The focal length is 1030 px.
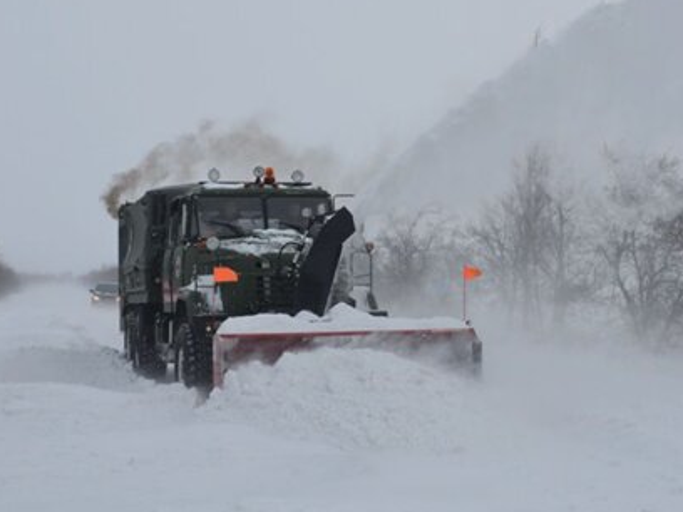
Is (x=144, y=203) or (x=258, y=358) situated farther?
(x=144, y=203)

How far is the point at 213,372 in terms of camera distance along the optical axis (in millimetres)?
10592

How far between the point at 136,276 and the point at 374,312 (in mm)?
5492

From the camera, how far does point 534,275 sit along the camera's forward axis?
26377mm

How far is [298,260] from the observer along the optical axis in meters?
12.1

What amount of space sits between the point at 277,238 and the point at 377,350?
3103 millimetres

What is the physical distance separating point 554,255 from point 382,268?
27.0 ft

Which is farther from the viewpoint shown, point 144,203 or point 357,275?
point 144,203

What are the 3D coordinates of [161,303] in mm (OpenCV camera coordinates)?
(-2568, 681, 14697)

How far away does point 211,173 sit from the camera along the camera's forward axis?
12859 millimetres

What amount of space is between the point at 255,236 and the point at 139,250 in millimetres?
3922

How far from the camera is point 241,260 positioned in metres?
12.0

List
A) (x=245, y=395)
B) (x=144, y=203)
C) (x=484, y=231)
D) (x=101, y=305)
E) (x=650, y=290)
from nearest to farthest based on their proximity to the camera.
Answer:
(x=245, y=395) < (x=144, y=203) < (x=650, y=290) < (x=484, y=231) < (x=101, y=305)

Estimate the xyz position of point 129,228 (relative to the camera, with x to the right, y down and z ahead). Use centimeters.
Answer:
(-348, -45, 1691)

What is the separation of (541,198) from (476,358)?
16046mm

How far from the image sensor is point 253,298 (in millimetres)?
11963

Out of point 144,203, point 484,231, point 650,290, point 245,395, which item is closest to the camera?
point 245,395

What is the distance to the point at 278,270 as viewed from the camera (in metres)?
12.0

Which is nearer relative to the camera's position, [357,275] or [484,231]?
[357,275]

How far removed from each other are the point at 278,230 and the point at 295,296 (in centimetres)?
106

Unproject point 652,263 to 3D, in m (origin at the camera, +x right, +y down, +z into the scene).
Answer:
(6.73, 0.16, 22.22)

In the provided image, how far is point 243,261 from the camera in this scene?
39.4 feet

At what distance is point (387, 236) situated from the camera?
33952 millimetres
